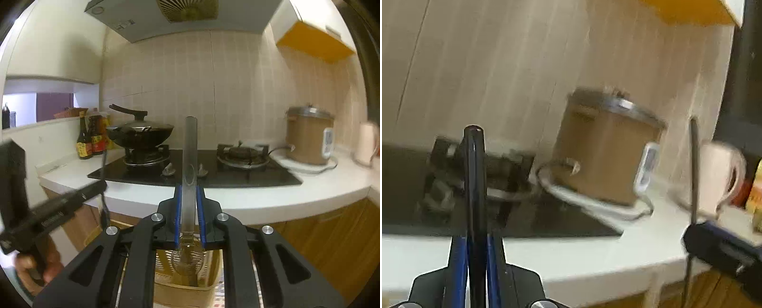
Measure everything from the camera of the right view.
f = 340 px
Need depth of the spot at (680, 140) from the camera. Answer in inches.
Approximately 50.6 inches.
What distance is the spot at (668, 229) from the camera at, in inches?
Approximately 28.9 inches.
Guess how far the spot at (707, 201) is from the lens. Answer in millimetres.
Approximately 1062 millimetres.
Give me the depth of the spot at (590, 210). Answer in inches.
Approximately 27.1 inches.
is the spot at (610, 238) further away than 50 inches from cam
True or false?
False.
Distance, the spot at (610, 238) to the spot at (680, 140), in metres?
Approximately 0.845 metres.
